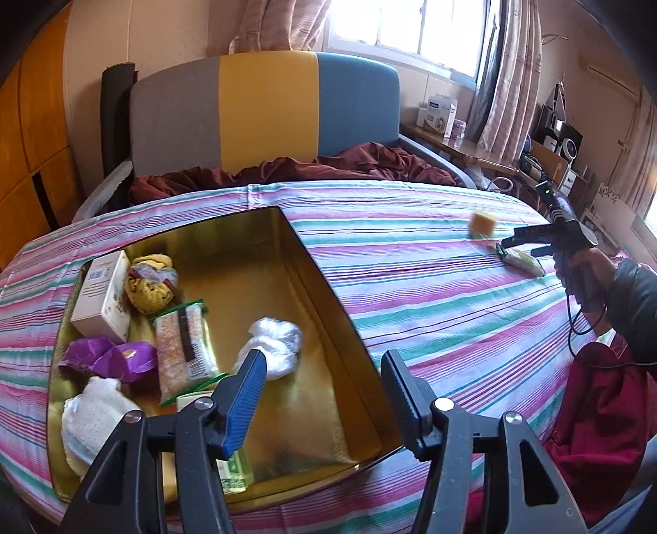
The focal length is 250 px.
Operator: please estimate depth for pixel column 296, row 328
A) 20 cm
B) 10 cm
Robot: A)
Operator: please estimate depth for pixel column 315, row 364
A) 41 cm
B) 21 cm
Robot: B)
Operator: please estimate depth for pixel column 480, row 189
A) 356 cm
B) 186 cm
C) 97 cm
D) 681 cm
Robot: C)
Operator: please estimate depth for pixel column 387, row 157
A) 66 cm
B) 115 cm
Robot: A)
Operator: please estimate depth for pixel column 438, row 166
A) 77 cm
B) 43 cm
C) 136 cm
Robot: A)
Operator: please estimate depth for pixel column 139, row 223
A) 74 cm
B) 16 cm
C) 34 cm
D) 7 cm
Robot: C)
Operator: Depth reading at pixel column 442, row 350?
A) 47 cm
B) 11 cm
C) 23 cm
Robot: C)
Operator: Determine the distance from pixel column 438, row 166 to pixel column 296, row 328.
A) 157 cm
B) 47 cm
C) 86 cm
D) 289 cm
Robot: C)
